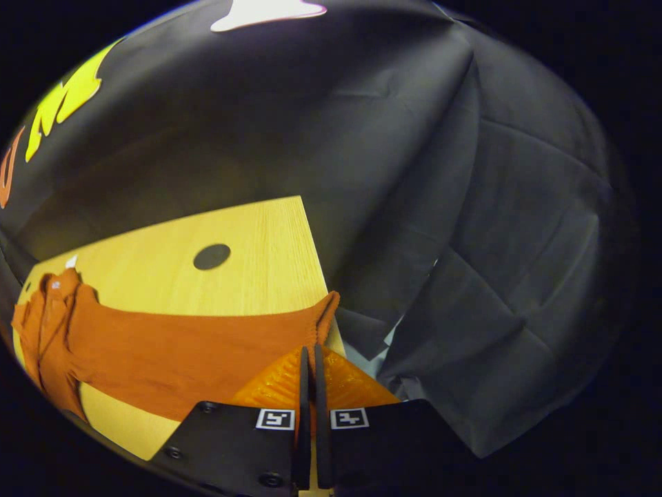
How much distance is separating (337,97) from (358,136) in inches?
3.16

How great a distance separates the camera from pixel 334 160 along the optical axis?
0.33m

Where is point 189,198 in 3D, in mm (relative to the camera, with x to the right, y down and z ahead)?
(-225, -94, 295)

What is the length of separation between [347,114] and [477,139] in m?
0.28

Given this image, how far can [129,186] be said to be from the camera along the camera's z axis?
23.3cm

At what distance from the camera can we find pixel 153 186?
0.25 meters

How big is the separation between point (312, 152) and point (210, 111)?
0.547ft

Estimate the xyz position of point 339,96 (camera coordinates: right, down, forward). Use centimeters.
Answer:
(1.9, -24.7, 24.8)

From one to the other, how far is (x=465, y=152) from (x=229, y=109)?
427mm

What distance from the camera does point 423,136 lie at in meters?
0.33

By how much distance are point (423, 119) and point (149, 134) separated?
437 millimetres

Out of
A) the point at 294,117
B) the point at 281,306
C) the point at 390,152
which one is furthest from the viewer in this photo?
the point at 390,152

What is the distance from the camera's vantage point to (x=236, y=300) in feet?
0.70

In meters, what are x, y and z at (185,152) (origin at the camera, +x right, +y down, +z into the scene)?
(-0.202, -0.157, 0.236)

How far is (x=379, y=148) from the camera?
1.081 feet

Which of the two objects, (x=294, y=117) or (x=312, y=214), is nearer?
(x=294, y=117)

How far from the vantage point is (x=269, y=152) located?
28.3 cm

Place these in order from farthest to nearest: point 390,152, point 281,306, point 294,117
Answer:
1. point 390,152
2. point 294,117
3. point 281,306

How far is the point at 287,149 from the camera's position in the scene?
0.942ft

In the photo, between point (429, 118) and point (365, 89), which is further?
point (429, 118)

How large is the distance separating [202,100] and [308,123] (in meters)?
0.16

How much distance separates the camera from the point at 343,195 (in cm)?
37.8
